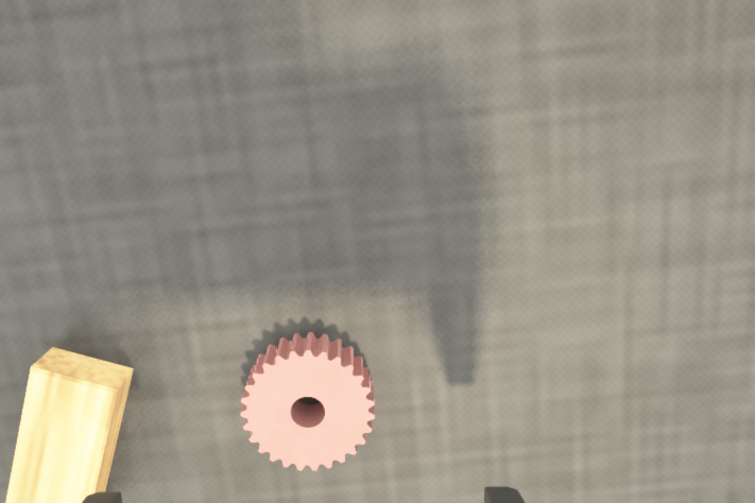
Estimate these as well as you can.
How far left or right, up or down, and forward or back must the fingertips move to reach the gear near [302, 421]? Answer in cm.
0.2 cm left; 0.4 cm up; 2.2 cm forward
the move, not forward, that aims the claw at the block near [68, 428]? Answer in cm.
5.6 cm left; 0.4 cm up
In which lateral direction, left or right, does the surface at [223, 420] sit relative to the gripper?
Left
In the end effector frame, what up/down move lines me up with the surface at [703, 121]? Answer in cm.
7.3 cm up
